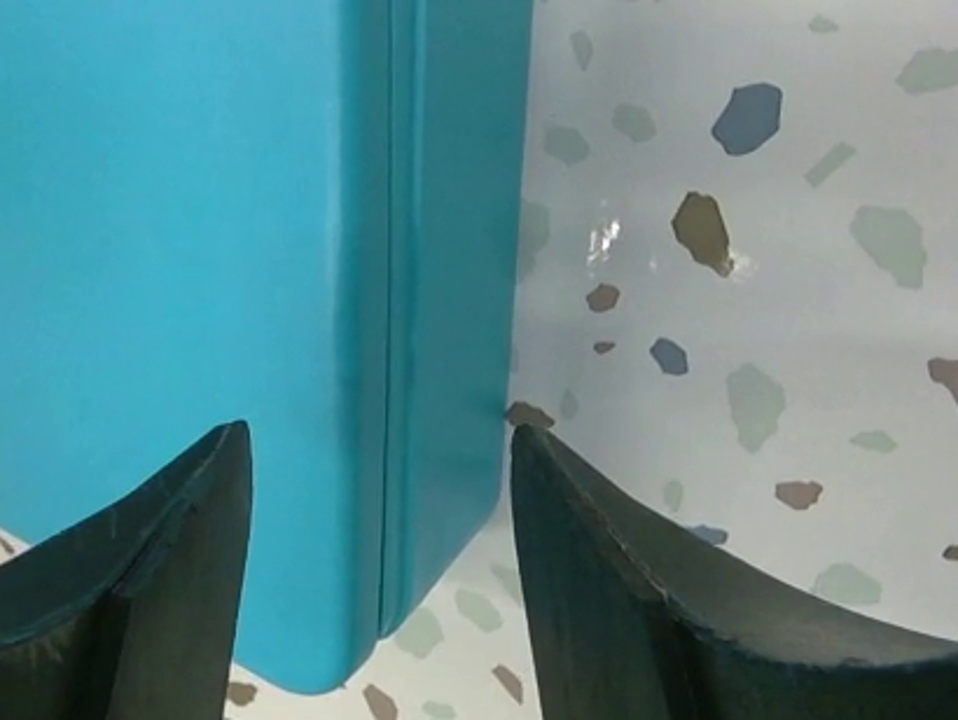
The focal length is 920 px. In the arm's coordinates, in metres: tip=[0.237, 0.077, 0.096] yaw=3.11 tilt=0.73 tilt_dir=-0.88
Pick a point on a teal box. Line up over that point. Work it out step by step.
Teal box: at (153, 87)
Going straight down, the gripper lands at: (573, 298)
Offset right in the image ≈ -0.058 m
Offset up in the image ≈ 0.053 m
Image right, in the arm's axes = (cos(yaw), sin(yaw)) = (cos(3.11), sin(3.11)) = (-1.000, 0.032)
Image up, in the arm's axes = (-sin(yaw), cos(yaw)) = (-0.032, -1.000)
Move = offset right × image right + offset up × image up = -0.058 × (-1.000, 0.032) + 0.053 × (-0.032, -1.000) = (0.056, -0.055) m
Target = tip + move = (0.237, 0.077) + (0.056, -0.055) = (0.293, 0.022) m
Length of the move = √(0.056² + (-0.055)²) = 0.078 m
Lined up already (within 0.02 m)? 0.078 ≥ 0.02, so no
